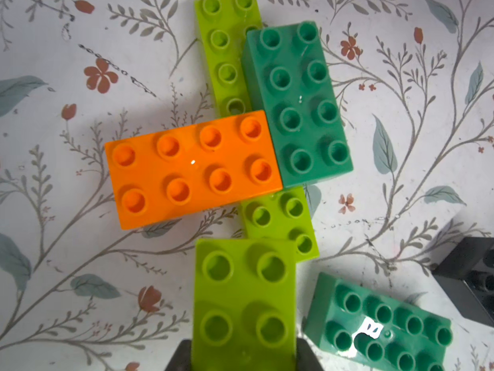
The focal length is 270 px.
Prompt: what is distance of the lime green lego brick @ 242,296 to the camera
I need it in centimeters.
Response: About 7.8 centimeters.

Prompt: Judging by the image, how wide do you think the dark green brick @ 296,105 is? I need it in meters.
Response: About 0.033 meters.

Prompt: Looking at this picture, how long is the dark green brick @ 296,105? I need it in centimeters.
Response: About 6.8 centimeters.

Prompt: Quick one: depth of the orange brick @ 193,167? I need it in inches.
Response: About 4.3 inches.

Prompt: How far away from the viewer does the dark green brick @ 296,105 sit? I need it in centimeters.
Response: About 12.1 centimeters.

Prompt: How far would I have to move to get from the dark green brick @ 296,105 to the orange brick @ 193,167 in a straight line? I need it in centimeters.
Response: About 5.3 centimeters.

